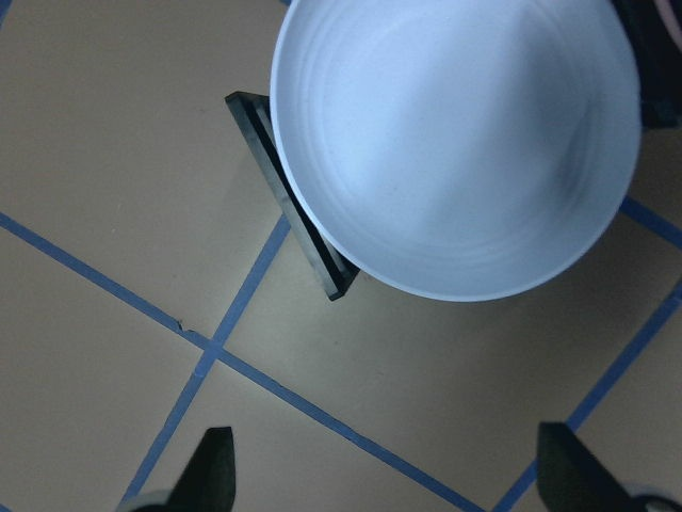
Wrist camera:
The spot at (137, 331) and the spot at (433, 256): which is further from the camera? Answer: spot at (137, 331)
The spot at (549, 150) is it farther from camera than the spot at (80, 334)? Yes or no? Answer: No.
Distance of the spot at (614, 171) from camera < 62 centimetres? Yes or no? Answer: Yes.
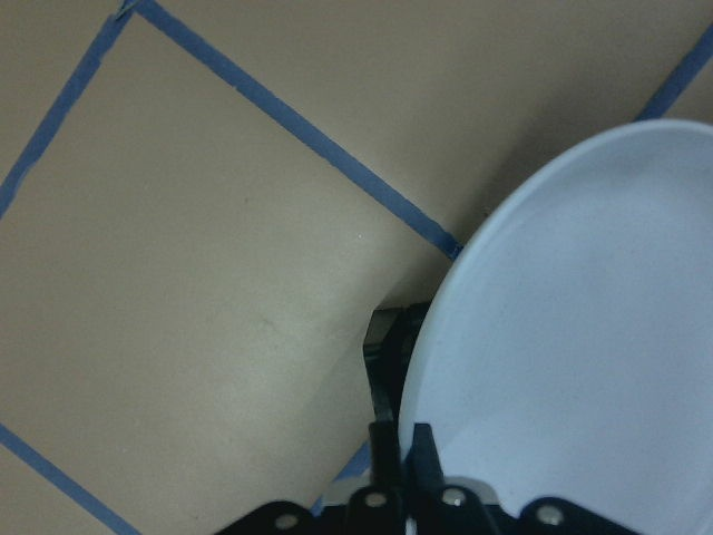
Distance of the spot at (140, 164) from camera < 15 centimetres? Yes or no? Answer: No.
